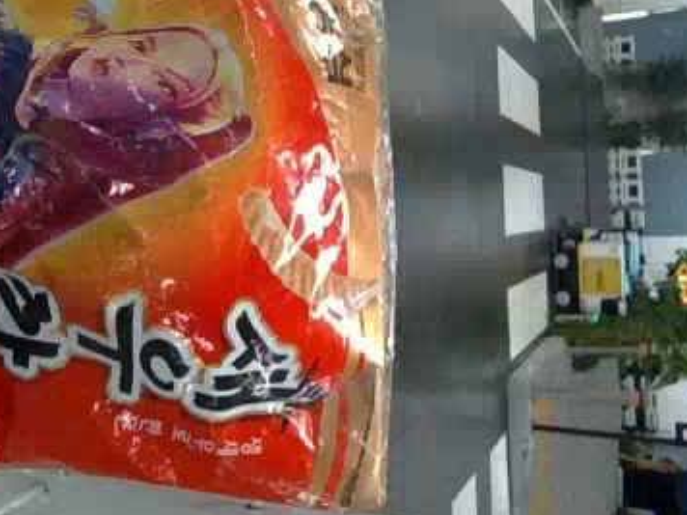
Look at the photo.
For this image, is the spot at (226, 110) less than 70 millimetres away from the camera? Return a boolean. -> False
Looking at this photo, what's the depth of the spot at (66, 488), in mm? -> 246 millimetres
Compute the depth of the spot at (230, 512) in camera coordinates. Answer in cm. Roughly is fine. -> 22 centimetres
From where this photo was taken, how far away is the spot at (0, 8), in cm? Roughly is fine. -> 15 centimetres
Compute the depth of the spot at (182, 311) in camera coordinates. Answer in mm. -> 150 millimetres
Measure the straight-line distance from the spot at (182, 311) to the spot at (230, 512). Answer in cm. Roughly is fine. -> 10 centimetres
